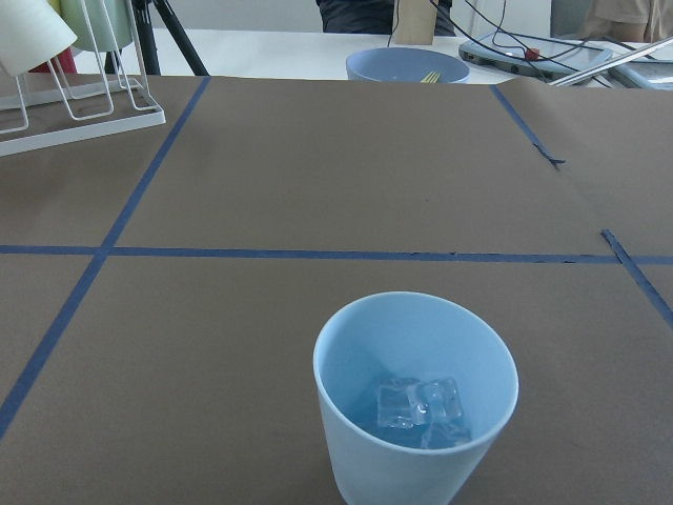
**Question:** Tell me the distance from the viewpoint to point (250,66). Give it in millimeters. A rough figure will do. Number only.
**Answer:** 1048

**Question:** Need depth of point (583,436) from the camera. Give it in millimeters. A rough figure will do. Number only.
**Answer:** 258

**Question:** How far off is point (68,386) from whoever took this picture in millimeters? A rough figure will do. Number only.
**Answer:** 273

